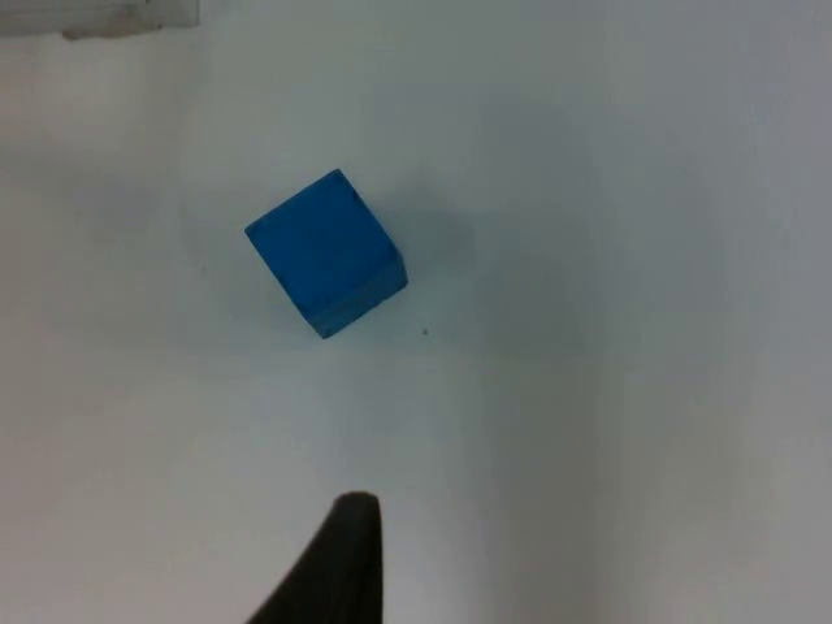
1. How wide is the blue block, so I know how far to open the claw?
4.8 cm
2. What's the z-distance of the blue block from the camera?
33.1 cm
